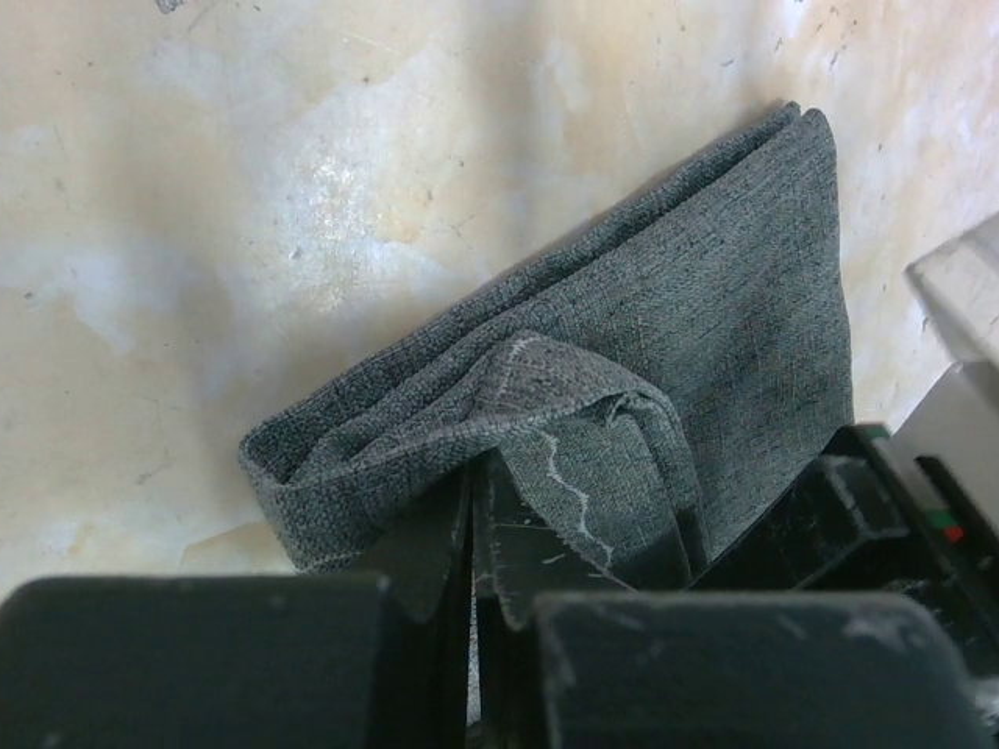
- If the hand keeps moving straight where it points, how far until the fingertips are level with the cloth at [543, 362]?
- approx. 0.6 inches
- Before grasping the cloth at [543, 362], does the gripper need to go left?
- no
